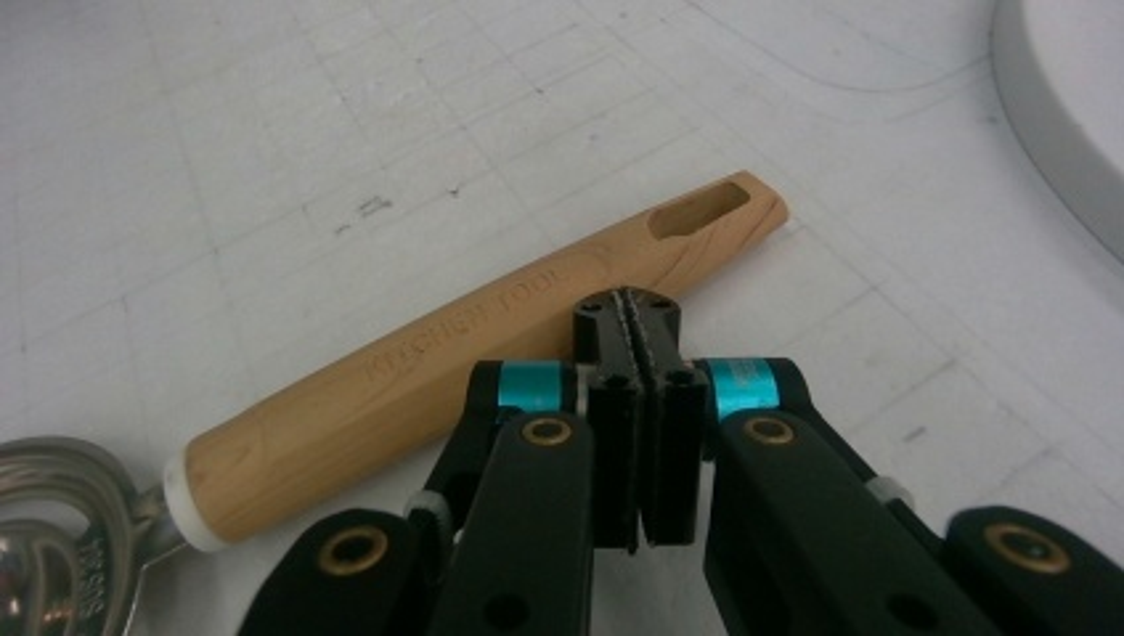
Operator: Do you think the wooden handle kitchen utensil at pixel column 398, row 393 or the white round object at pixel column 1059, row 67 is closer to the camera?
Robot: The wooden handle kitchen utensil is in front.
